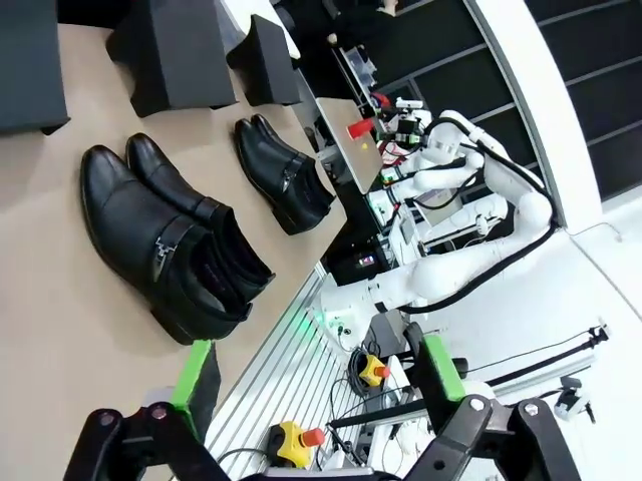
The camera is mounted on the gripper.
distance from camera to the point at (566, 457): 7.1 centimeters
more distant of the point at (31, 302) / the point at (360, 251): The point at (360, 251)
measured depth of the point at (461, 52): 381.6 centimeters
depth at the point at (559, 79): 337.3 centimeters
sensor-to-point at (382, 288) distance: 101.7 centimeters
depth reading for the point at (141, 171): 41.8 centimeters
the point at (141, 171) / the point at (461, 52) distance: 455.0 centimeters
